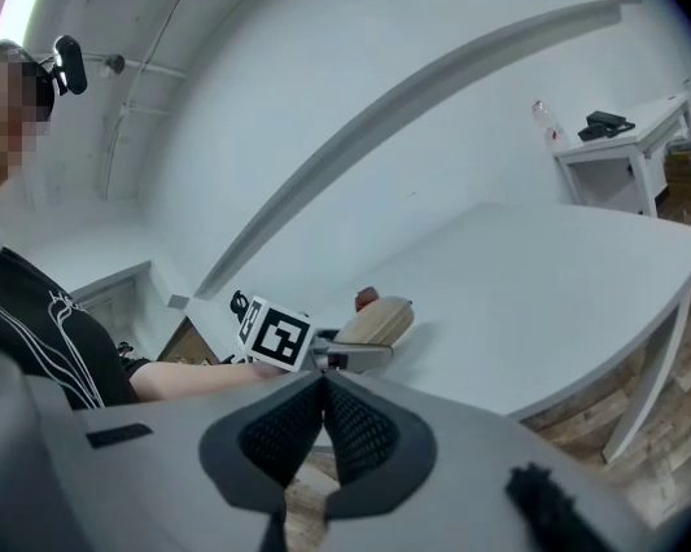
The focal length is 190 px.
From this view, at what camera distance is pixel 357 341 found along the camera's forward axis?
26.8cm

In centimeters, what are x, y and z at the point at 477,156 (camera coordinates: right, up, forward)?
(55.6, 48.5, 65.9)

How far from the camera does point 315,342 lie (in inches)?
9.32

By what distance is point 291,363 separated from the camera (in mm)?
198

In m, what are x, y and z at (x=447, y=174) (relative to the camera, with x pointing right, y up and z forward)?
(0.440, 0.424, 0.732)

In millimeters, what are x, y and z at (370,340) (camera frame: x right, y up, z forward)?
(35, -90, 268)

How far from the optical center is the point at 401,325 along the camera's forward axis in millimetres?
287

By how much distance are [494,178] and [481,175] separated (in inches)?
2.23

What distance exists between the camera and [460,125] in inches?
24.84

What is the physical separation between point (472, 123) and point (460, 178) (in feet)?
0.782

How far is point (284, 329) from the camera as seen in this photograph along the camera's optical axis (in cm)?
20.0

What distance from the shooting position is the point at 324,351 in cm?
22.4

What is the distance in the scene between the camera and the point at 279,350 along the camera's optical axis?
195 mm

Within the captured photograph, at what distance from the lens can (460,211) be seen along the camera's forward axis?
2.516 feet
